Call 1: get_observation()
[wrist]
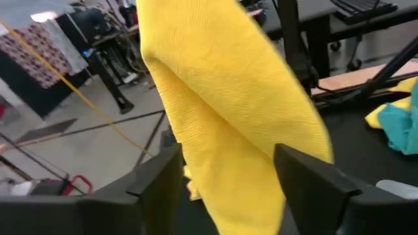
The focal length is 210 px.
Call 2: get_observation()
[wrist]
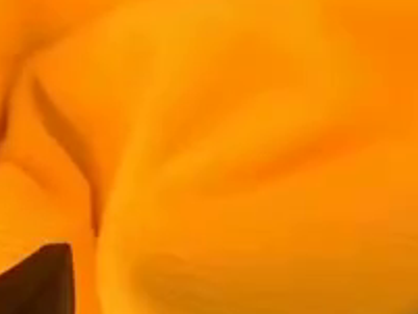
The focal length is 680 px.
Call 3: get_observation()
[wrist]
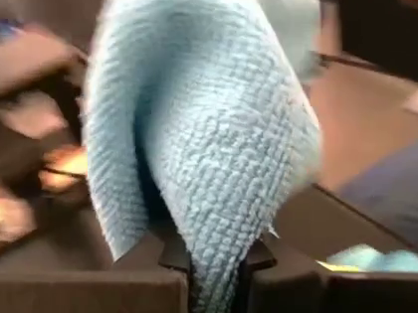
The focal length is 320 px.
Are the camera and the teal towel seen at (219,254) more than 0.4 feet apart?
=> no
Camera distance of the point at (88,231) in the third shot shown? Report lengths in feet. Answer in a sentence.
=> The point at (88,231) in the third shot shown has a depth from the camera of 1.6 feet.
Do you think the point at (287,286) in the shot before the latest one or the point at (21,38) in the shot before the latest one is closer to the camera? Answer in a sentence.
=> The point at (287,286) in the shot before the latest one and the point at (21,38) in the shot before the latest one differ in depth, and the closer of them is the point at (287,286) in the shot before the latest one.
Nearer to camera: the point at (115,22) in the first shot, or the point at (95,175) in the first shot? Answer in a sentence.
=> Comparing the point at (115,22) in the first shot with the point at (95,175) in the first shot, the nearer to the camera is the point at (95,175) in the first shot.
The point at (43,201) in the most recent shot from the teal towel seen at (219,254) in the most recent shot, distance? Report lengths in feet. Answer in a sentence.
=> The point at (43,201) in the most recent shot and the teal towel seen at (219,254) in the most recent shot sit about 1.8 feet from each other.
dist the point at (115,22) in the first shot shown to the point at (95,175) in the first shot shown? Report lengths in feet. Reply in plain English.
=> Straight-line distance, the point at (115,22) in the first shot shown to the point at (95,175) in the first shot shown: 9.8 feet.
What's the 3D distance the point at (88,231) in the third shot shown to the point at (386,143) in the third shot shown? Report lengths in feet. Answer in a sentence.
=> Going straight from the point at (88,231) in the third shot shown to the point at (386,143) in the third shot shown covers 5.1 feet.
